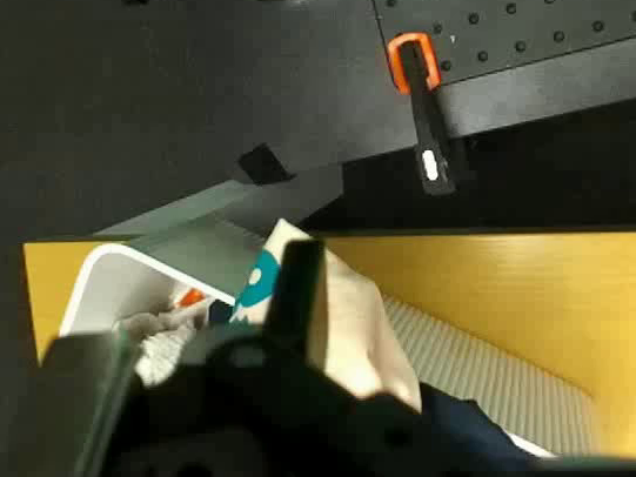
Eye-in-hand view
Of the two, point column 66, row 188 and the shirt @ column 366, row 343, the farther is point column 66, row 188.
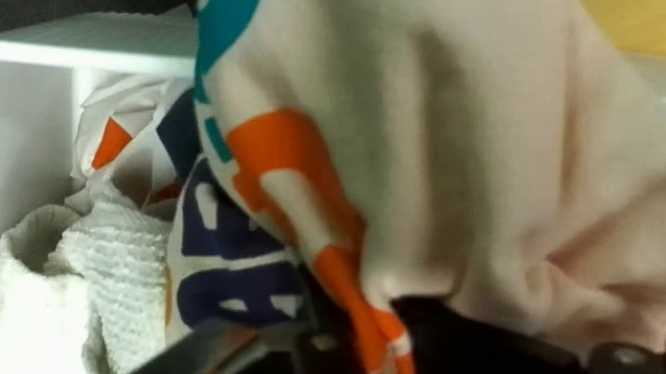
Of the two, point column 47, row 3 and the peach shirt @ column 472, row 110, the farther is point column 47, row 3.
